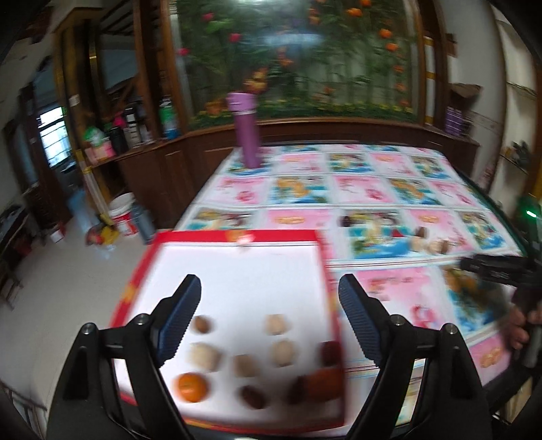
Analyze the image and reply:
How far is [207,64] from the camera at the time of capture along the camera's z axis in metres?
1.069

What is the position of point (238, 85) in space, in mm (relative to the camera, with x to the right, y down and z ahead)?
(-200, -919, 1158)

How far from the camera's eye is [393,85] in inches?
41.91

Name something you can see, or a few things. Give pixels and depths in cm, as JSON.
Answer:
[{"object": "red-rimmed white tray", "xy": [163, 242], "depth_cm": 31.9}, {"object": "brown ball", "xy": [202, 324], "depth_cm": 19.5}, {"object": "purple flask", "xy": [246, 130], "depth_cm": 52.1}]

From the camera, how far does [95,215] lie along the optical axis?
1665 mm

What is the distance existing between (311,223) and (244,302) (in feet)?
0.614

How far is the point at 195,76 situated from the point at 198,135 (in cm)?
45.3

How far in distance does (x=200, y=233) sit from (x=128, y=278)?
1.346 meters

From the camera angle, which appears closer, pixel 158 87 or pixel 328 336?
pixel 328 336

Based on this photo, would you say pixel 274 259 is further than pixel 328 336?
Yes

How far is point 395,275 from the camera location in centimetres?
24.9

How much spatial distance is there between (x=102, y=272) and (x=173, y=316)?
183.6 centimetres

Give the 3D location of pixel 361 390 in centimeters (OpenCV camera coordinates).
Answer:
(9.2, 16.6, 14.1)

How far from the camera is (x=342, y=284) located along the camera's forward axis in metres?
0.105

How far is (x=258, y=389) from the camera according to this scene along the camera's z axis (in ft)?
0.503

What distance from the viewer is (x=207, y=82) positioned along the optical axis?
1155 millimetres

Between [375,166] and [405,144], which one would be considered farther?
[405,144]

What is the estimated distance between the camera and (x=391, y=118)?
3.840ft
